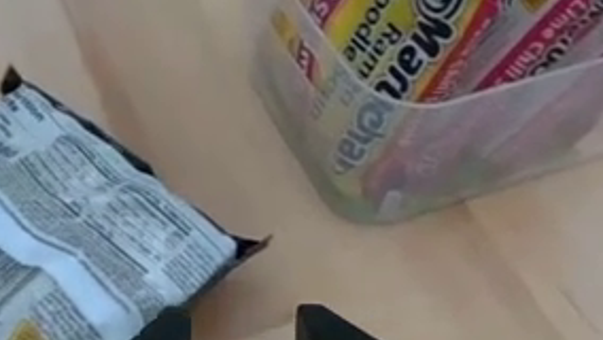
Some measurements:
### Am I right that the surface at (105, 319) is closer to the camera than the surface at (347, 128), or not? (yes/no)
yes

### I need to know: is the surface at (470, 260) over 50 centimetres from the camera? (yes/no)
no

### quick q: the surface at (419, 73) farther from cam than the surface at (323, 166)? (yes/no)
no

